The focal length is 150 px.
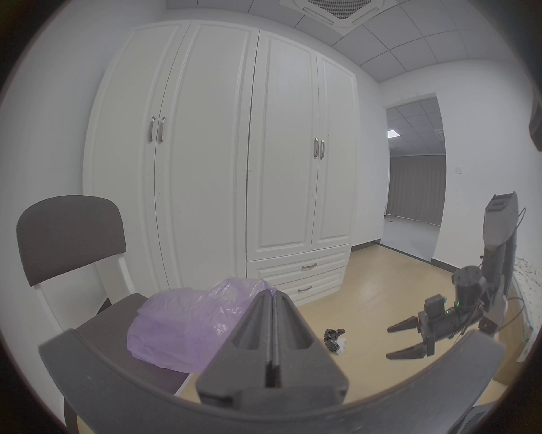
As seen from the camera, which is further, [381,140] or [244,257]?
[381,140]

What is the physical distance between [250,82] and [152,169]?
0.593 m

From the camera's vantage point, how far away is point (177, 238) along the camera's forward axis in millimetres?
573

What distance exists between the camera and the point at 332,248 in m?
0.938

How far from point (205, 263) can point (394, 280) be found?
5.655 feet

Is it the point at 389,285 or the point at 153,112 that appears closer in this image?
the point at 153,112

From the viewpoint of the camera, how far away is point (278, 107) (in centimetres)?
62.3

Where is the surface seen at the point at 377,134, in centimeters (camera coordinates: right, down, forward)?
(169.1, -131.9, 182.1)

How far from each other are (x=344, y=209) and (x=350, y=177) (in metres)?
0.218

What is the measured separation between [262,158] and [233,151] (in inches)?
5.47

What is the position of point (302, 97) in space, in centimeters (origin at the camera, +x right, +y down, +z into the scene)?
(17.2, -65.7, 65.5)

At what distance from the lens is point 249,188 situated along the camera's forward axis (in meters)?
0.656

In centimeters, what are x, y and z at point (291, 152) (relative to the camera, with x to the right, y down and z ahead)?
(10.3, -33.0, 69.8)

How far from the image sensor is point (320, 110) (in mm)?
711

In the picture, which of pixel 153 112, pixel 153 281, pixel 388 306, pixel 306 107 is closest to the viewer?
pixel 153 112

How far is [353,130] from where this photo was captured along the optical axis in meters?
0.831

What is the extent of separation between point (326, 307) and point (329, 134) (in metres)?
1.167

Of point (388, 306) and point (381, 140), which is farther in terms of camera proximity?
point (381, 140)

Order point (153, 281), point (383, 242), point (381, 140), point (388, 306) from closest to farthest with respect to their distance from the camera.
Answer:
point (153, 281), point (388, 306), point (381, 140), point (383, 242)

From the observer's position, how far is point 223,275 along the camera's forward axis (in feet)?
2.255

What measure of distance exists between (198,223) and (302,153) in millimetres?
615

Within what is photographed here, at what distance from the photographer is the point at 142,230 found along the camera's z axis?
1.661 ft

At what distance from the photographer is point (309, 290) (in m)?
0.949
